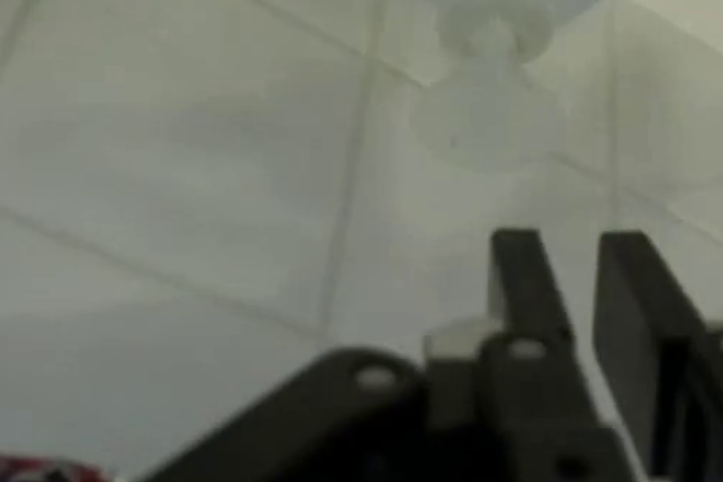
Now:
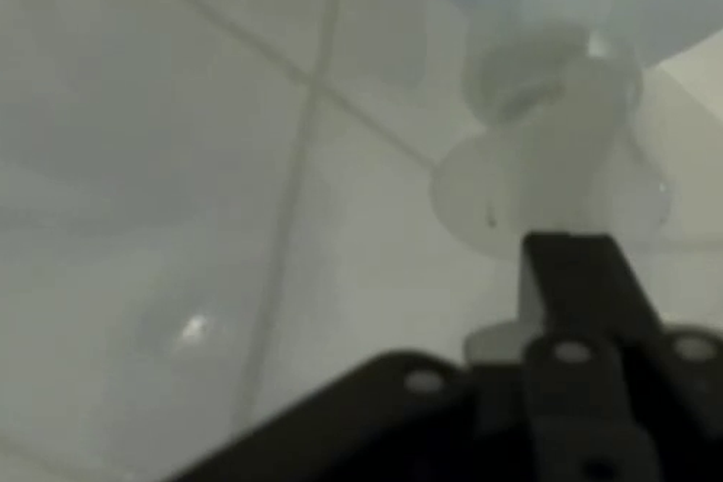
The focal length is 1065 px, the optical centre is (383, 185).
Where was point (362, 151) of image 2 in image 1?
[411, 102]
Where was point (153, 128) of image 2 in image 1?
[257, 94]
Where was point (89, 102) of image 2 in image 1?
[213, 80]
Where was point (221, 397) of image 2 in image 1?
[318, 263]
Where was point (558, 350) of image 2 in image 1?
on the gripper
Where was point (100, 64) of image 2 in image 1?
[218, 56]
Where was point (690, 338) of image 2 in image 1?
on the gripper
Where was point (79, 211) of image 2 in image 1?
[213, 148]
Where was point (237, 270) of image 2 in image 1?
[323, 184]
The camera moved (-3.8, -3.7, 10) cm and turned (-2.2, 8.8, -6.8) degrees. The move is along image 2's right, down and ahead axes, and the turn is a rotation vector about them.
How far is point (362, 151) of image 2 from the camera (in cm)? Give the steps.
Same point in image 1: (411, 102)
Lens distortion: small
Corrected for the turn = (411, 102) rotated by (2.2, -8.8, 6.8) degrees = (259, 54)
Parallax in x = 259 - 362 = -103 px
Pixels from centre = 259 - 383 = -124 px
Depth = (focal length * move right - pixels from centre * move ahead) / parallax = (1065 * (-3.8) - (-124) * 10) / (-103) = (-4047 - (-1240)) / (-103) = -2807 / (-103) = 27.3 cm
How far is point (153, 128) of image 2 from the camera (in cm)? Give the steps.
Same point in image 1: (257, 94)
Lens distortion: small
Corrected for the turn = (257, 94) rotated by (2.2, -8.8, 6.8) degrees = (101, 25)
Parallax in y = 25 - 128 = -103 px
Pixels from centre = 25 - 185 = -160 px
Depth = (focal length * move down - pixels from centre * move ahead) / parallax = (1065 * (-3.7) - (-160) * 10) / (-103) = (-3940.5 - (-1600)) / (-103) = -2340.5 / (-103) = 22.7 cm
